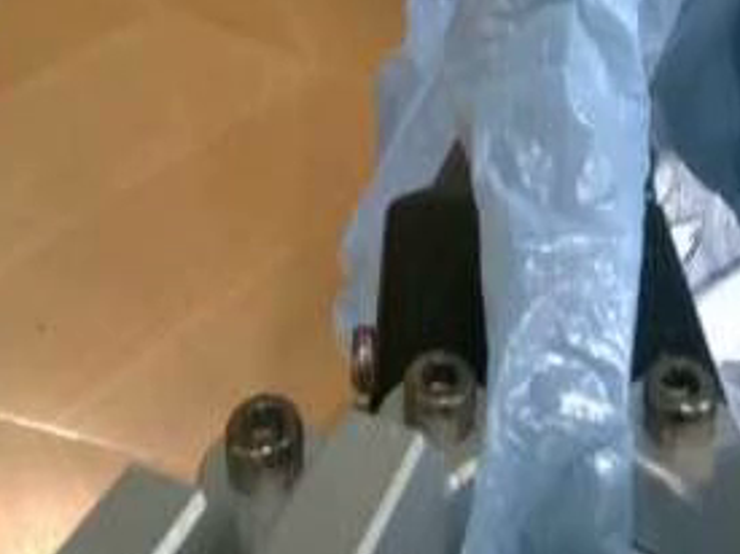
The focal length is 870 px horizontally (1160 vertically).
Q: Measure how far pixel (181,95) and pixel (33,455) are from each other. (Unit: inches)
A: 13.5
Q: Which would the camera see as farther away: pixel (65,367) or pixel (356,108)?
A: pixel (356,108)
Q: Where along the depth axis is pixel (181,95), counting from the camera in inches?
A: 41.1
Q: Seen from the camera, which is farther off, pixel (200,114) or pixel (33,455)?
A: pixel (200,114)
Q: is the camera less than 30 inches away from pixel (6,232)
Return a boolean.
A: False
